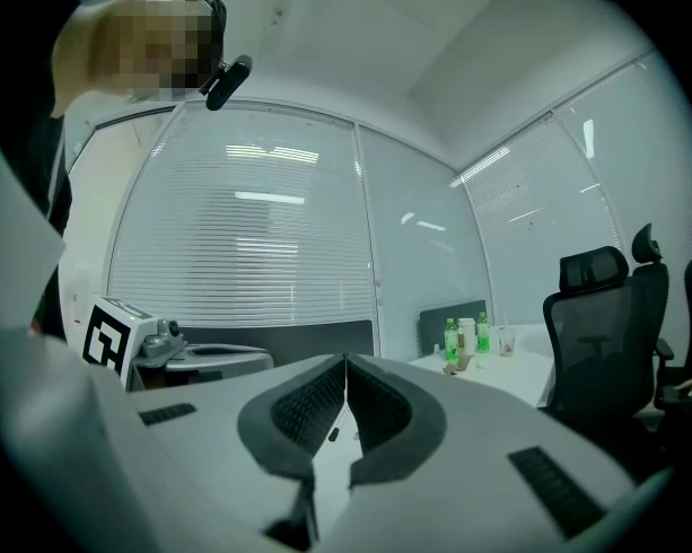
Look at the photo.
Q: What distance is there between the point at <333, 403> and the point at <470, 249> in centimeters? Leave out the unit.
A: 161.3
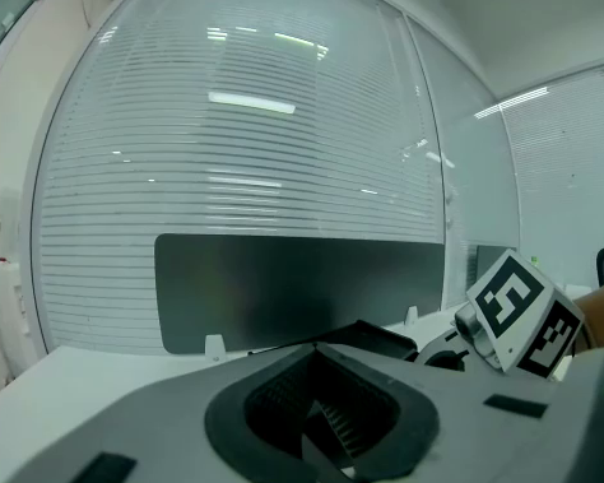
Q: What distance is there between the point at <292, 200> and the point at <297, 279> in centimeters? Leave out the unit.
A: 17.9
